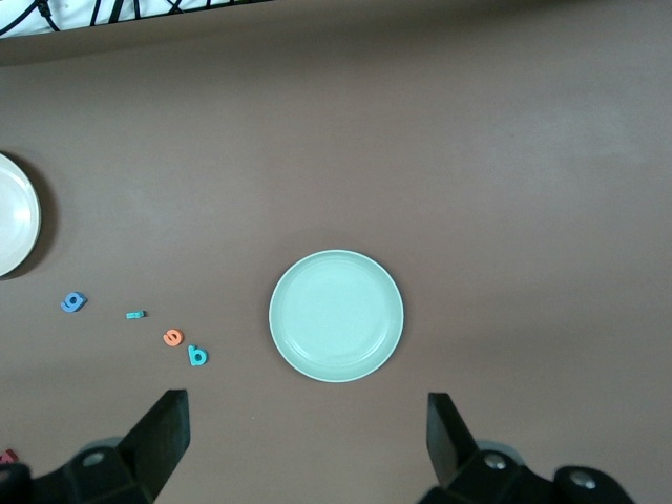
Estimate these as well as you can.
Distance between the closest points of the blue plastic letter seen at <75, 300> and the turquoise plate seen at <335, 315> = 285 mm
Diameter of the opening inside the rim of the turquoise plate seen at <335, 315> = 187 mm
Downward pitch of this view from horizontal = 87 degrees
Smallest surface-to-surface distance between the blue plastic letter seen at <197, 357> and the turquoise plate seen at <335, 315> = 109 mm
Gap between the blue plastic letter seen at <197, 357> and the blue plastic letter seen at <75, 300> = 171 mm
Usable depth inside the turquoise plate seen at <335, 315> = 19 mm
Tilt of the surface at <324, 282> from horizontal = 1 degree
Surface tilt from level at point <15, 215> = 3 degrees
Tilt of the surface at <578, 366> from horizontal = 0 degrees
